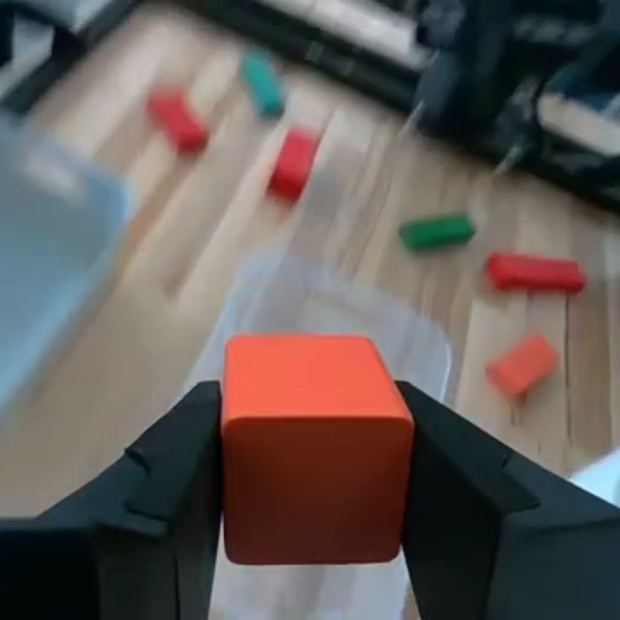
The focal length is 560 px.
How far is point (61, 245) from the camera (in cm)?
39.7
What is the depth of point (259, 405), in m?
0.085
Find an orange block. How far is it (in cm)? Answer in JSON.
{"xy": [314, 412], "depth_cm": 8.3}
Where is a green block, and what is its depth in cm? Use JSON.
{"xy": [441, 231], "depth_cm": 49.5}
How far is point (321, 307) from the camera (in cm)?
43.3
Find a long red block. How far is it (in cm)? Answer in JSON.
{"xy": [529, 272], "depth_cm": 49.5}
